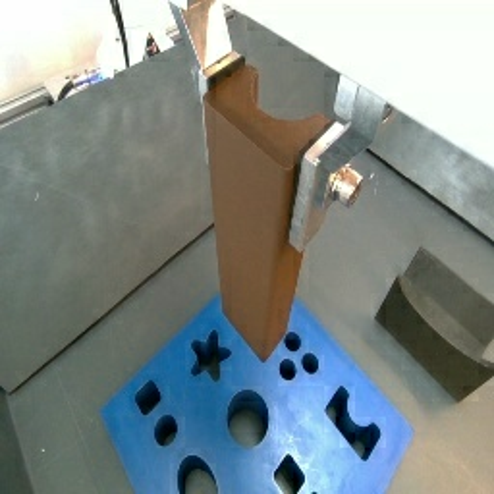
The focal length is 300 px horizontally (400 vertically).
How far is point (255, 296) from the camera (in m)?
0.178
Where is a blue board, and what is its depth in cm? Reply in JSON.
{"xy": [309, 411], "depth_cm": 30.5}
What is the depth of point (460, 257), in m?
0.465
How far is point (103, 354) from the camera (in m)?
0.384
